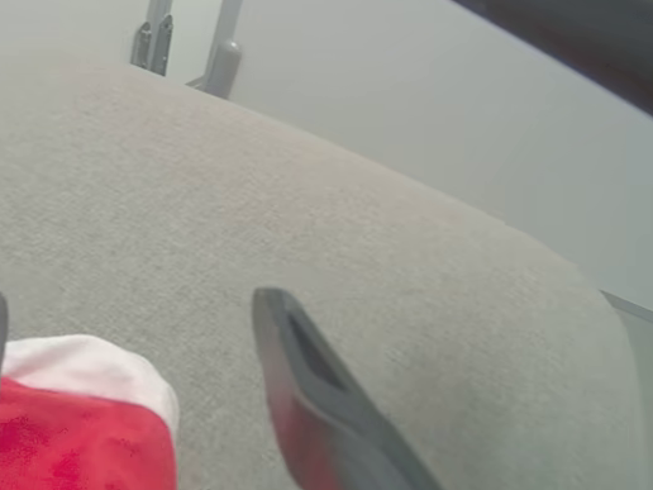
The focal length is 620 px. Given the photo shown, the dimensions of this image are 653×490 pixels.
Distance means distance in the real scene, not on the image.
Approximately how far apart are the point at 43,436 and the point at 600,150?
860mm

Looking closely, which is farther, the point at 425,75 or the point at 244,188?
the point at 425,75

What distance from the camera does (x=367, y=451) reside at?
76 mm

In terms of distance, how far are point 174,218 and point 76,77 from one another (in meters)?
0.204

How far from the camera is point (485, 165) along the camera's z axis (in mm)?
969

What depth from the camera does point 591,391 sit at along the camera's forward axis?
13.48 inches

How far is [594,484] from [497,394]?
47 mm

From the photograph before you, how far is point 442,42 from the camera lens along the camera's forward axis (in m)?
0.908

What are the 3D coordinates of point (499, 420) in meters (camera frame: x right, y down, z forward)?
(0.069, 0.074, 0.300)

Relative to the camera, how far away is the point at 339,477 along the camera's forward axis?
0.245 ft

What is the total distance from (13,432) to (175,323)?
102 mm

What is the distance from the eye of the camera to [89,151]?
35.5 cm

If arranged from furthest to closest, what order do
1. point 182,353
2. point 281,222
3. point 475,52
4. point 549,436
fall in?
point 475,52 > point 281,222 > point 549,436 > point 182,353

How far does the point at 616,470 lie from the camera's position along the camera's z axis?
1.001 feet

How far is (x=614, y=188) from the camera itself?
932 mm

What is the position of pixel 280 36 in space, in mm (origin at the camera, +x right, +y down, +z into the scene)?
(-71, -328, 997)

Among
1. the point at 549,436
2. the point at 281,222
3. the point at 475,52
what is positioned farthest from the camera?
the point at 475,52

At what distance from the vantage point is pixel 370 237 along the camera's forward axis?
0.379 metres

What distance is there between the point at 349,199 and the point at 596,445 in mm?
181

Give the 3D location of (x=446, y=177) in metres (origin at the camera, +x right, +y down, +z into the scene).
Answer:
(0.161, -0.097, 0.982)

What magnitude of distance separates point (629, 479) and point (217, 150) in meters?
0.272

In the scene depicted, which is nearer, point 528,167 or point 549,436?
point 549,436

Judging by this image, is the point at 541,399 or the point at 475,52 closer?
the point at 541,399
